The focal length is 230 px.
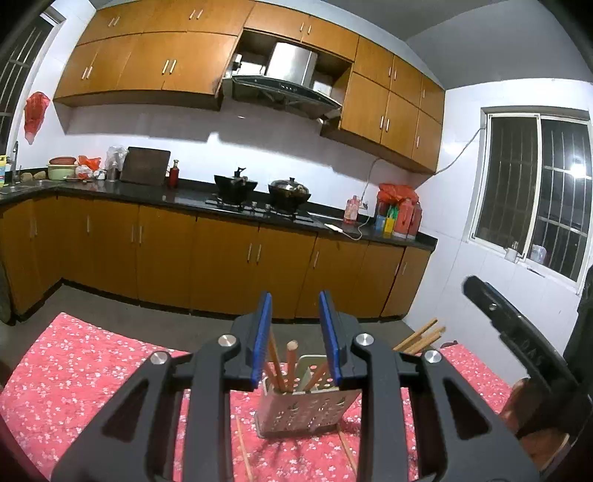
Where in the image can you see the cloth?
(93, 370)

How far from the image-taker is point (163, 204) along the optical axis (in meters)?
1.161

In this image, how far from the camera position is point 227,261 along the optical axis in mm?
1366

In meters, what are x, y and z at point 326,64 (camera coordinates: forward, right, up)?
(1.500, 0.265, 1.512)

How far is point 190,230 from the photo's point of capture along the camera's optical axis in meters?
1.248

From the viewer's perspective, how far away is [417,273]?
185.0cm

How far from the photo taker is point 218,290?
55.45 inches

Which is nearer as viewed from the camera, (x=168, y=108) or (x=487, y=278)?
(x=487, y=278)

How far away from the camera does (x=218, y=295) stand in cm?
141.8

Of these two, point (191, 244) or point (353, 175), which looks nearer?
point (191, 244)

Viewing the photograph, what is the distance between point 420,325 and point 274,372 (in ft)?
6.882

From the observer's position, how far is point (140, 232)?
3.798 ft

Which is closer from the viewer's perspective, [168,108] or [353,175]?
[168,108]

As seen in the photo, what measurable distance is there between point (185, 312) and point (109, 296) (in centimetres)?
63.7

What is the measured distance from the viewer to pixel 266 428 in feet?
0.808

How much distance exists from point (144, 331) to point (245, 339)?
144.7cm

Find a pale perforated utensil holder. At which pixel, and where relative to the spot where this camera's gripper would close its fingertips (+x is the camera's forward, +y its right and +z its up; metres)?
(307, 408), offset (0.110, 0.016, -0.183)

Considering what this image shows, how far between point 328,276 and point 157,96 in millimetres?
1870

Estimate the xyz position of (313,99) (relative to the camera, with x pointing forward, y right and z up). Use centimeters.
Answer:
(134.7, 12.4, 97.9)
